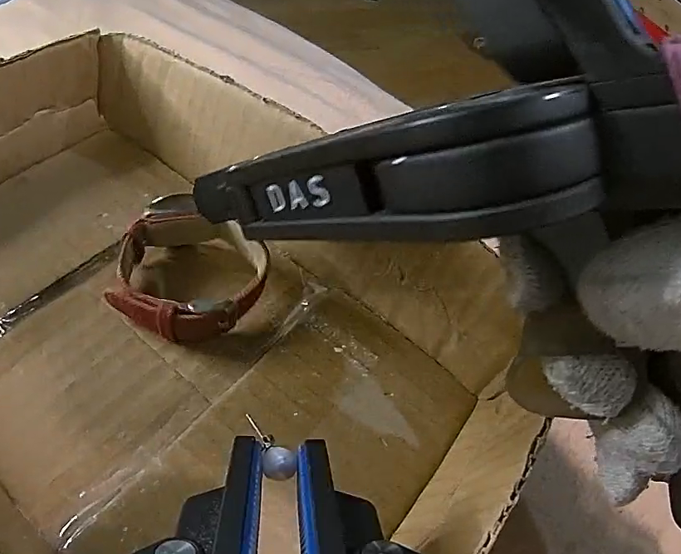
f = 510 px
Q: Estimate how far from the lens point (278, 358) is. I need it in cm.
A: 19.3 cm from the camera.
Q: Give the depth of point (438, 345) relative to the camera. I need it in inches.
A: 8.3 in, roughly.
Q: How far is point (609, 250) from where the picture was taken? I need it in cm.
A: Somewhere near 7.6 cm.
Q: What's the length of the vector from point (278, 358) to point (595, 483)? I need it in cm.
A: Around 16.2 cm.
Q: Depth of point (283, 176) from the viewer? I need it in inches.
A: It's about 3.6 in away.
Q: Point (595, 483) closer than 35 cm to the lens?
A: yep
